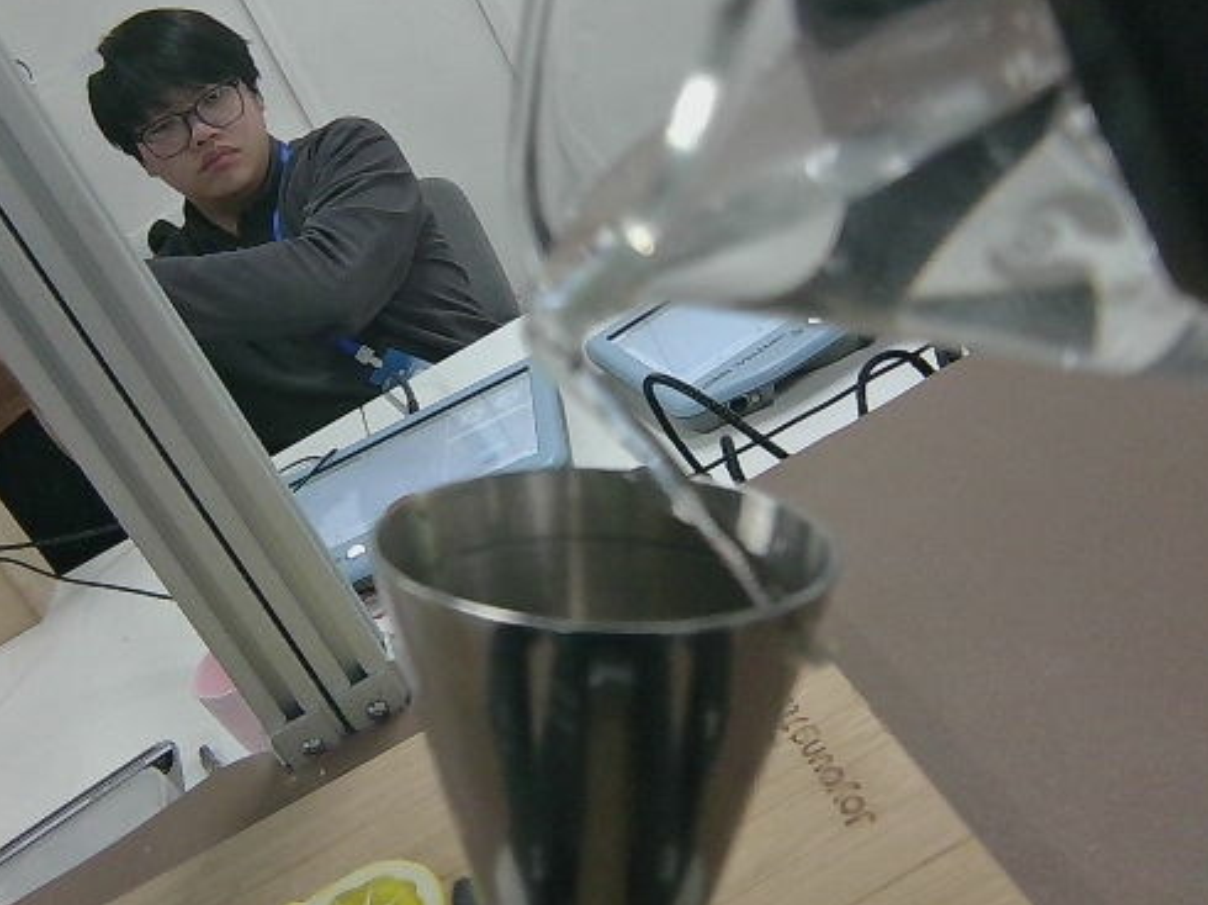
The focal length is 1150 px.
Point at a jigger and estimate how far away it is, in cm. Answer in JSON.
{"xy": [600, 679], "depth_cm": 13.7}
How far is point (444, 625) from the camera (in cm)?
14.5
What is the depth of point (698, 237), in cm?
19.2
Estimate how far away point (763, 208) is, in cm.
18.3
